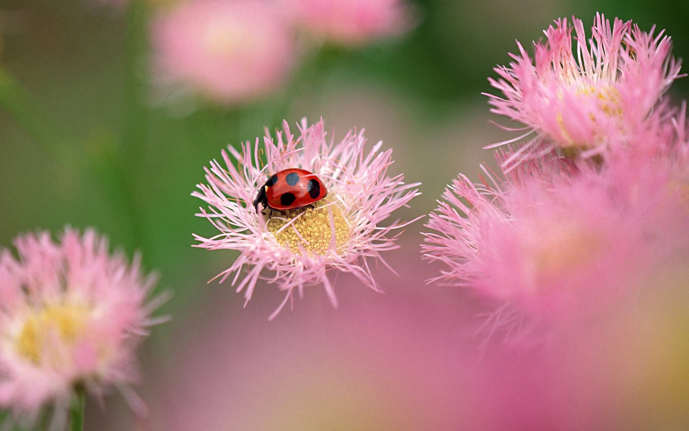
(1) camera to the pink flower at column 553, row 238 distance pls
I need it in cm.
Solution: approx. 8.2 cm
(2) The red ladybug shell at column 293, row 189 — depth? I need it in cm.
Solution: approx. 9.9 cm
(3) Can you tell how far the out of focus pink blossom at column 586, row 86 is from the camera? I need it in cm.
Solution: approx. 9.8 cm
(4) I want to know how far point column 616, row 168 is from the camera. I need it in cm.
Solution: approx. 8.3 cm
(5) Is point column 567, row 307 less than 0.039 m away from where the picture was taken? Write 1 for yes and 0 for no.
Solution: 0
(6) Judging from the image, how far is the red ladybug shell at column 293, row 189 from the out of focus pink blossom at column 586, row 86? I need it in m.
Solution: approx. 0.031 m
